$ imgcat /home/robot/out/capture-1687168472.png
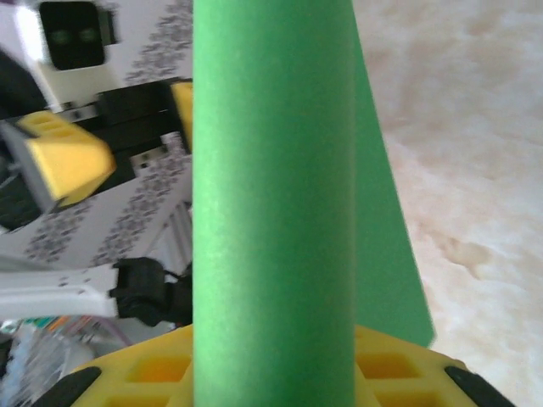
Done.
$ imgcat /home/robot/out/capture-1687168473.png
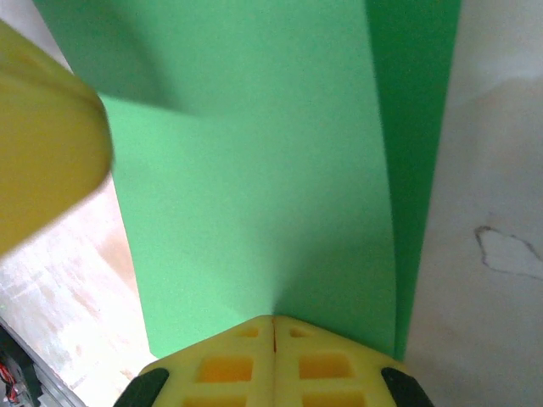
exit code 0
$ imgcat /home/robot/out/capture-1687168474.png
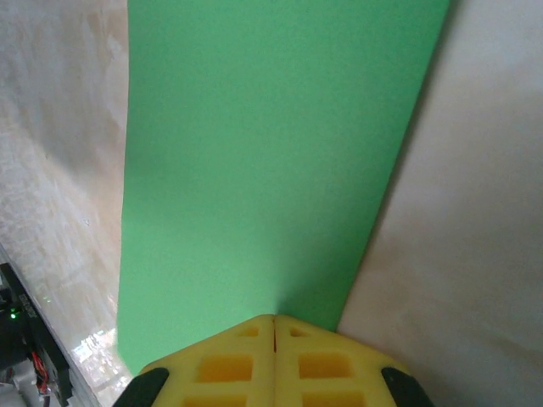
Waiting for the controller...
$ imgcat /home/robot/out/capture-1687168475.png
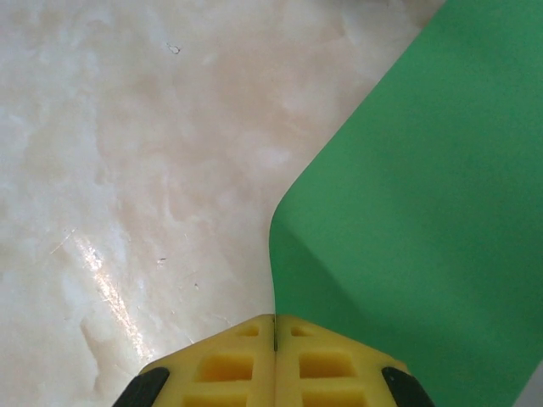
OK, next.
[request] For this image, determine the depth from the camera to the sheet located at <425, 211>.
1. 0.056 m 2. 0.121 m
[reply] 2. 0.121 m
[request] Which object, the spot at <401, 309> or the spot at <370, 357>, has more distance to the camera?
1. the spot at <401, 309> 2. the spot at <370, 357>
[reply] 1. the spot at <401, 309>
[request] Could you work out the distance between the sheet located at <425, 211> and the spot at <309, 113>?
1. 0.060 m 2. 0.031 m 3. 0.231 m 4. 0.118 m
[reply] 1. 0.060 m
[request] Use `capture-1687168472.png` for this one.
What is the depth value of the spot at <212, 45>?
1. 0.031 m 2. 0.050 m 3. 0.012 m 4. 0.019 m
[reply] 2. 0.050 m
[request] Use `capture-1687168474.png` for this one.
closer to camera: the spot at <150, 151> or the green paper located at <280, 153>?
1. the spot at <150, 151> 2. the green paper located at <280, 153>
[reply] 2. the green paper located at <280, 153>
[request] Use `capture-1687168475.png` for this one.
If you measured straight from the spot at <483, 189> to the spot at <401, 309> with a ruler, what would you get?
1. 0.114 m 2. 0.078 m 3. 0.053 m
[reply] 3. 0.053 m
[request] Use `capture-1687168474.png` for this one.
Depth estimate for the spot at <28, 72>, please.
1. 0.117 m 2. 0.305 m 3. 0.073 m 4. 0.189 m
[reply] 4. 0.189 m
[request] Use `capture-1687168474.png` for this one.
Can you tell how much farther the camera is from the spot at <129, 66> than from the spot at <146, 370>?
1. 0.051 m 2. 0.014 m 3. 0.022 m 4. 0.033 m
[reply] 1. 0.051 m
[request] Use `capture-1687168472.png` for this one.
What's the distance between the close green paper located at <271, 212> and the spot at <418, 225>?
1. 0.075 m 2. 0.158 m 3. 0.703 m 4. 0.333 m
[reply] 4. 0.333 m
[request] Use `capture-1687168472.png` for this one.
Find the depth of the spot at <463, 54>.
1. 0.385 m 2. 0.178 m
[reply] 1. 0.385 m
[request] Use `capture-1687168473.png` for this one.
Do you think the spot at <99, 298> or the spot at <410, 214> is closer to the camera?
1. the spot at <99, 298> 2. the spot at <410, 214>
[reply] 2. the spot at <410, 214>
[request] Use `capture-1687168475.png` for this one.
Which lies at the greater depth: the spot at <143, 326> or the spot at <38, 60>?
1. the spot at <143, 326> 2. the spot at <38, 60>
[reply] 2. the spot at <38, 60>
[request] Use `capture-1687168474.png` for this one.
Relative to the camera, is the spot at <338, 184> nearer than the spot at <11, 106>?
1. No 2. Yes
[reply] 2. Yes
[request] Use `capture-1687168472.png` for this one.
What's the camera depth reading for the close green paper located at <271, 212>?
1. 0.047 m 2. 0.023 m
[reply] 1. 0.047 m
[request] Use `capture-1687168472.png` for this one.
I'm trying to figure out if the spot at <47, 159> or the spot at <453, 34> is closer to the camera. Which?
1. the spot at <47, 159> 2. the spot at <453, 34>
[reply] 1. the spot at <47, 159>
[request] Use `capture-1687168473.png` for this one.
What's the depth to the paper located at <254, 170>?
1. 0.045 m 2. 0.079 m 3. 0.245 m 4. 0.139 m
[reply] 2. 0.079 m
